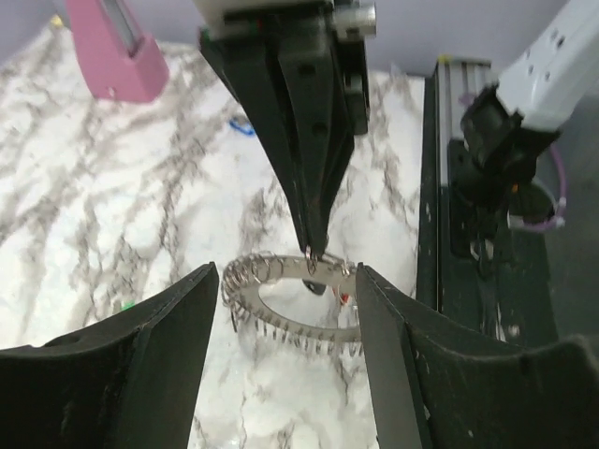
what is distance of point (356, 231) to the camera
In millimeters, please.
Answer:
Around 455 millimeters.
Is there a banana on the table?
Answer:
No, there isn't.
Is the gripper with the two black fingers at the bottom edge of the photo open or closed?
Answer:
Open
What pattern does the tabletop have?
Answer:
The tabletop has a marble-like pattern of brownish-grey veins on white.
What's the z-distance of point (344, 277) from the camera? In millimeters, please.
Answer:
Around 236 millimeters.
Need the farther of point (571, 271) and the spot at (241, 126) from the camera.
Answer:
The spot at (241, 126).
